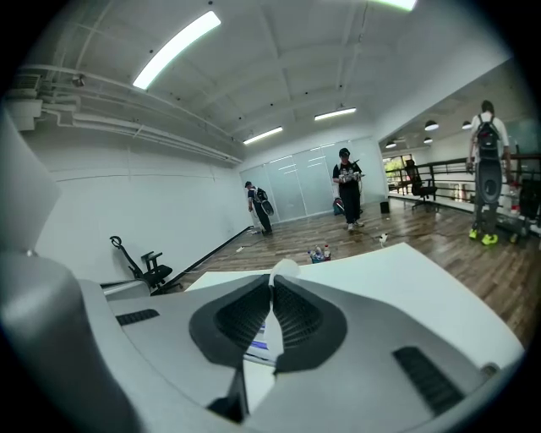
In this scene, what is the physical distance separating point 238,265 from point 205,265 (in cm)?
86.6

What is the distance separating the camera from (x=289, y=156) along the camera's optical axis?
4363 millimetres

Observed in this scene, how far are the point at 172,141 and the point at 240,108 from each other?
7.032 feet

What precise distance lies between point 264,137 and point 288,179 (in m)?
1.921

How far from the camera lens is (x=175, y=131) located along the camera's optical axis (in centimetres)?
236.8

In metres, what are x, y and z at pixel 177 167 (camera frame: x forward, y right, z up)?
(2.607, -2.265, 1.124)

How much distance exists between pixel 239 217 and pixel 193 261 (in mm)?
2372

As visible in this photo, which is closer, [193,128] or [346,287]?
[346,287]

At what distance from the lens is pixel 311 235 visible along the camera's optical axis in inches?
106.34

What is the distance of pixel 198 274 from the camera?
2134 mm

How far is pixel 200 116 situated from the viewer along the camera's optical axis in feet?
9.002

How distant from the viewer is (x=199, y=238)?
283.4 centimetres

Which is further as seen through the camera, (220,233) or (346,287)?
(220,233)

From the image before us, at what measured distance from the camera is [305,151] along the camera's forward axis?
4.177 m

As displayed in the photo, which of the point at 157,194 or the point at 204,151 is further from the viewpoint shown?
the point at 204,151

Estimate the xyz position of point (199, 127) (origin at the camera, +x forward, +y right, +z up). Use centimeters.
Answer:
(260.1, -181.1, 218.9)

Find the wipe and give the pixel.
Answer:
[285, 269]

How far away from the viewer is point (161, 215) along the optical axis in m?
2.071
